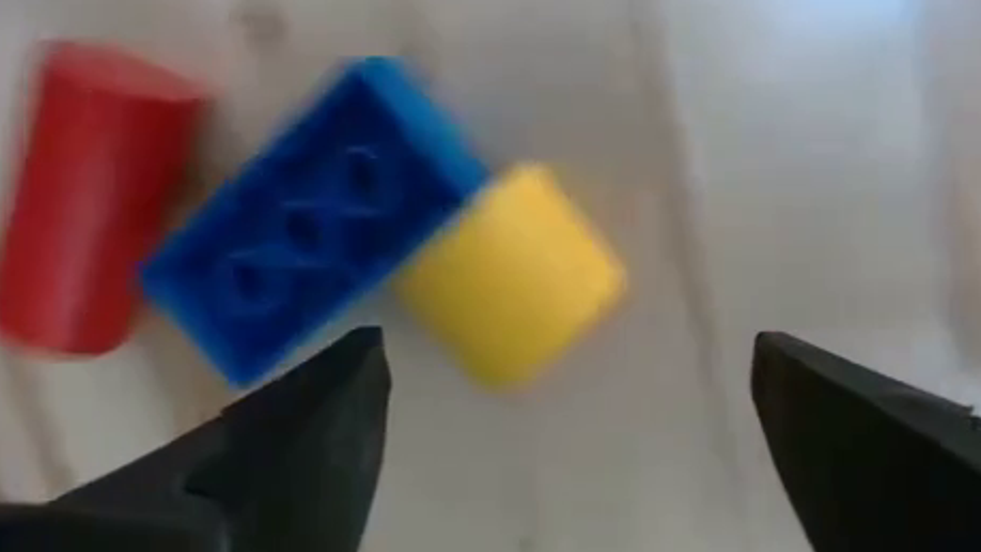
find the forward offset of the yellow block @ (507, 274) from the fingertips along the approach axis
Something like 0.6 inches.
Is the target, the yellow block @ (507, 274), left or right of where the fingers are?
left
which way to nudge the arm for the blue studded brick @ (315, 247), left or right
I'd say left.
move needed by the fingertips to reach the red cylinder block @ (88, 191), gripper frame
You'd move 3.6 inches left, 0.7 inches up and 1.1 inches forward.
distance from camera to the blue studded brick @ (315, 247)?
Roughly 5.0 inches from the viewpoint.
